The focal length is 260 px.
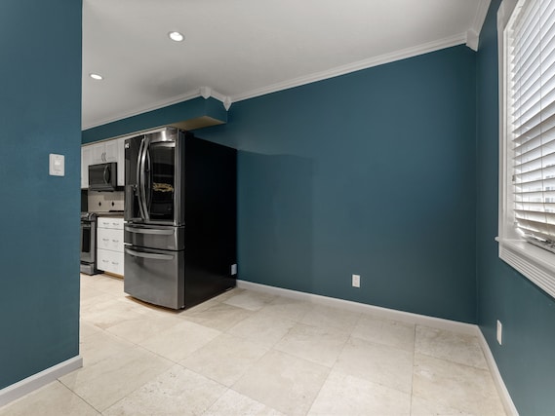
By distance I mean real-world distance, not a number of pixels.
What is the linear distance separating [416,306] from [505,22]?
6.91ft

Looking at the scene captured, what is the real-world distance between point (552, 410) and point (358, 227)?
5.85 feet

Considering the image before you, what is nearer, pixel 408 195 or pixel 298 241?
pixel 408 195

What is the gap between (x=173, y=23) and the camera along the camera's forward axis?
204cm

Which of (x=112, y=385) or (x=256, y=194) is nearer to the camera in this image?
(x=112, y=385)

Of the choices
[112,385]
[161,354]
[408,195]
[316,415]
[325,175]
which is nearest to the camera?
[316,415]

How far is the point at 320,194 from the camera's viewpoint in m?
2.80

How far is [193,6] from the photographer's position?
6.10 feet

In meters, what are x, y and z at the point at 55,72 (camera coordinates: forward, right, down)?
(1.59, -1.33, -0.81)

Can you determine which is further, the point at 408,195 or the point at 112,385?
the point at 408,195

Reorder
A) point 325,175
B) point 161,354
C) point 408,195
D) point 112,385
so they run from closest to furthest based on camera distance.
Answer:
1. point 112,385
2. point 161,354
3. point 408,195
4. point 325,175

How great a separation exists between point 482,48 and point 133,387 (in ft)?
10.8

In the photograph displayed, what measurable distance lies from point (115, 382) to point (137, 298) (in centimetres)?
148

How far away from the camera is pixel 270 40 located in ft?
7.36

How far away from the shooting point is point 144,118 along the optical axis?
387 cm

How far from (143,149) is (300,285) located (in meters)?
2.21

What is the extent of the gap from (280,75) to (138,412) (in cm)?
300

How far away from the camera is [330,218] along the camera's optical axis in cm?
274

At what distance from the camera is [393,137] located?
2406mm

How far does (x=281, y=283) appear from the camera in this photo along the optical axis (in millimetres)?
3058

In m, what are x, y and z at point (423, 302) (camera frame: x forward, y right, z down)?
(2.30, 1.30, 0.84)

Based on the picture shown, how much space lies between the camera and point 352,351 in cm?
191

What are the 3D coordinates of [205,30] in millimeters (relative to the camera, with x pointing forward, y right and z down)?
(2120, -579, -1433)
